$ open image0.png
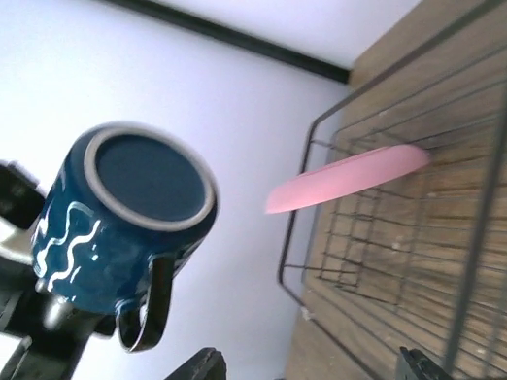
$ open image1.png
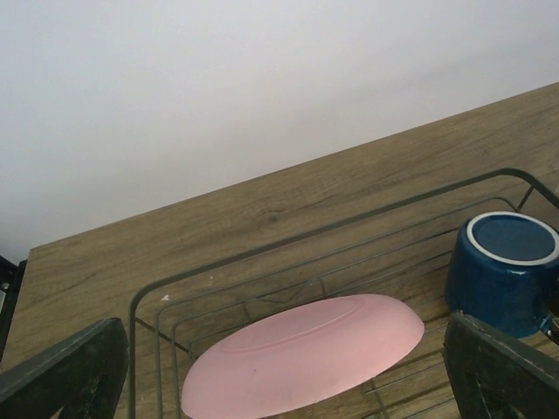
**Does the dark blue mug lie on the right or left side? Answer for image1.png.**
Right.

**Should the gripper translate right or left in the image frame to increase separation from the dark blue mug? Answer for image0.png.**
Right.

